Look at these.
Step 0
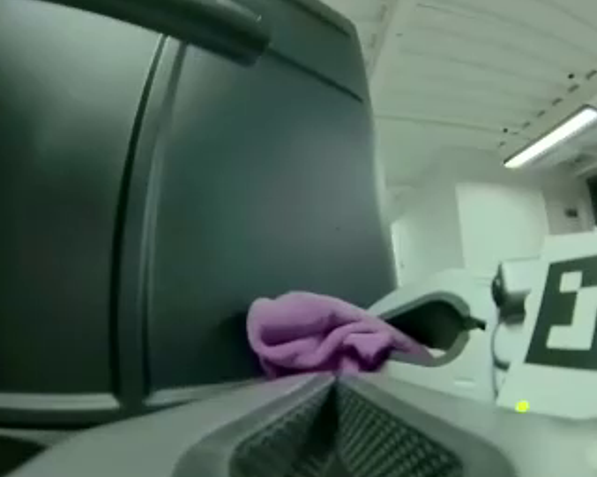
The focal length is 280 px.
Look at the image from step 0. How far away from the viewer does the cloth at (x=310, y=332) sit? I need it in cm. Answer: 18.6
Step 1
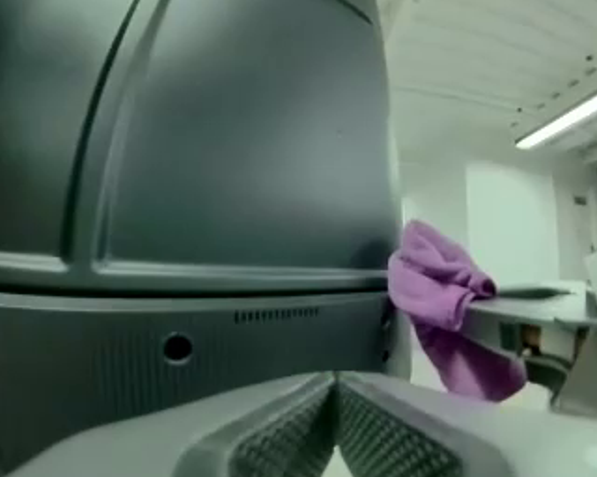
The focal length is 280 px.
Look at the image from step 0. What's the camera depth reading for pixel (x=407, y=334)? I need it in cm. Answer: 19.7
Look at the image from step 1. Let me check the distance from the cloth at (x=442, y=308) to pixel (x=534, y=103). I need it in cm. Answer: 341.2
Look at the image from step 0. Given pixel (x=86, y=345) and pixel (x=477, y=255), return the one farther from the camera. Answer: pixel (x=477, y=255)
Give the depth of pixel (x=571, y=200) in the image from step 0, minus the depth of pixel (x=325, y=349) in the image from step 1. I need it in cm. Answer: 273.4
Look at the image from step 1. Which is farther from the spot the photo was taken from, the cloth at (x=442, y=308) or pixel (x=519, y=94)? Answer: pixel (x=519, y=94)
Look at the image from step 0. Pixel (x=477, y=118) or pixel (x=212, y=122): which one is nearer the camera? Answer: pixel (x=212, y=122)
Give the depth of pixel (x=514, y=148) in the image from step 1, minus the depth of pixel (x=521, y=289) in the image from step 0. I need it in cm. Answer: 269.7
